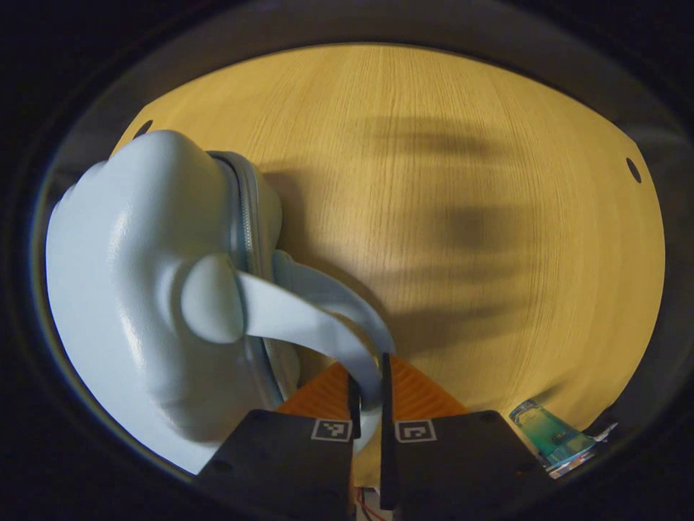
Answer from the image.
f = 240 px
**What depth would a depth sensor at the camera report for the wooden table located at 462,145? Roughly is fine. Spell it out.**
Seventeen centimetres.

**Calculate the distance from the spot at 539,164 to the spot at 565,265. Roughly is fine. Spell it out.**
Twelve centimetres.

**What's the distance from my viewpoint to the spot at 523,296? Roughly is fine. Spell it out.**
Sixteen centimetres.

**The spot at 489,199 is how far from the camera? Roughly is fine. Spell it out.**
Seventeen centimetres.

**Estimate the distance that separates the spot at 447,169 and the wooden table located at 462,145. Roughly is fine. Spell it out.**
Four centimetres.

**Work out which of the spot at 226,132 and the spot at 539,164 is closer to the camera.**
The spot at 539,164.

